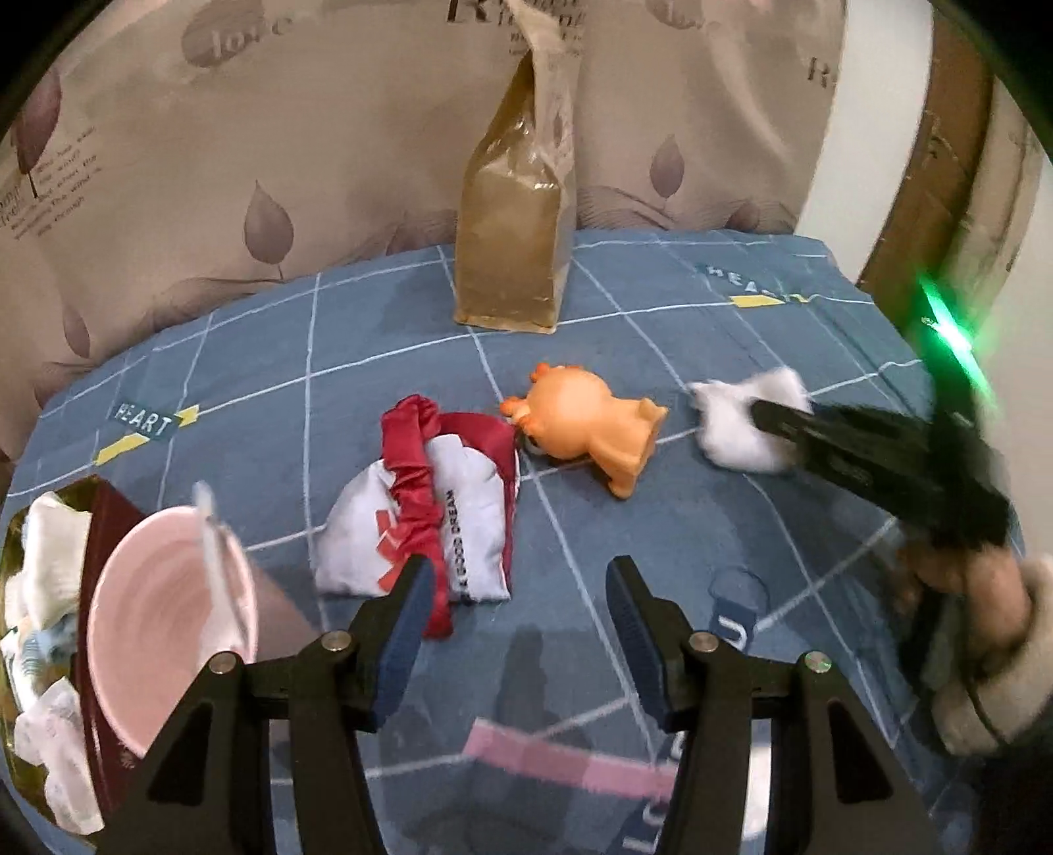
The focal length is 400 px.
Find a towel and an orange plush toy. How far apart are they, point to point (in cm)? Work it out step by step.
Towel: pixel (729, 437), depth ≈ 21.3 cm
Orange plush toy: pixel (572, 417), depth ≈ 19.4 cm
Difference across the image ≈ 9.7 cm
Depth difference = 21.3 − 19.4 = 1.9 cm
Distance = √(difference across the image² + depth difference²) = √(9.7² + 1.9²) = 9.9 cm
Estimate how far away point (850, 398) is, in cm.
27.2
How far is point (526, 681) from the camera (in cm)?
15.4
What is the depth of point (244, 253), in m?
0.30
